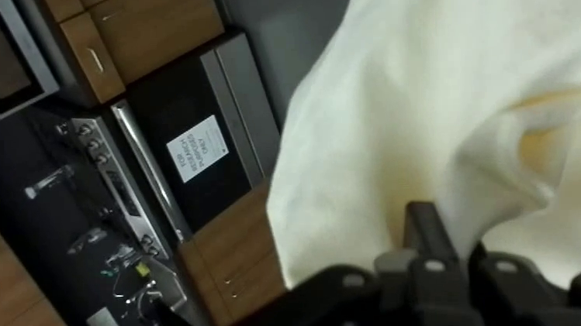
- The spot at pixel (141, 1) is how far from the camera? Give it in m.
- The spot at pixel (141, 1) appears at a camera distance of 2.57 m.
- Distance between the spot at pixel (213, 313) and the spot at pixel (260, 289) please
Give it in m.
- The 3D distance between the spot at pixel (213, 313) and the spot at pixel (260, 289) comes to 0.38 m.
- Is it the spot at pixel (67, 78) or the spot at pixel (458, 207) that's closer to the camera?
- Between the spot at pixel (67, 78) and the spot at pixel (458, 207), the one that comes first in depth is the spot at pixel (458, 207).
